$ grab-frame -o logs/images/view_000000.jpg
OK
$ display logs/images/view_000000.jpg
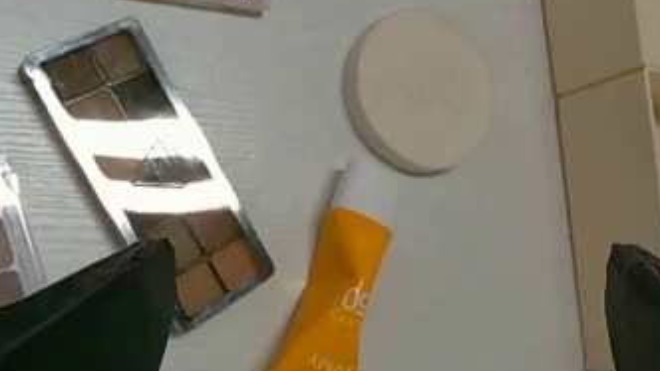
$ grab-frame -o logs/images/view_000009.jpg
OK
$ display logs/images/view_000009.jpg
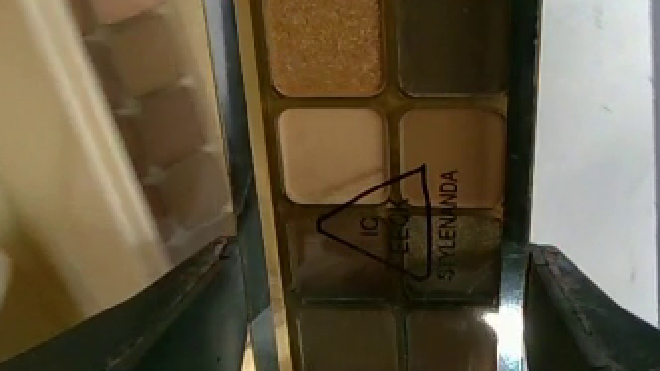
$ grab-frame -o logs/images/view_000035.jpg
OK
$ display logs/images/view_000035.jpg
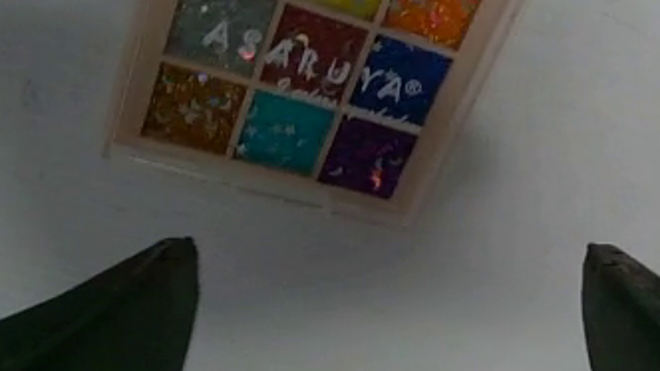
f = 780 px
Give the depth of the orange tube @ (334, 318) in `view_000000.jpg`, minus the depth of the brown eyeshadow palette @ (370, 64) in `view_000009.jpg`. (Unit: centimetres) 22
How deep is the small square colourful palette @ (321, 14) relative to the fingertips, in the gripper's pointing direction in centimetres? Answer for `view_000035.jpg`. 4
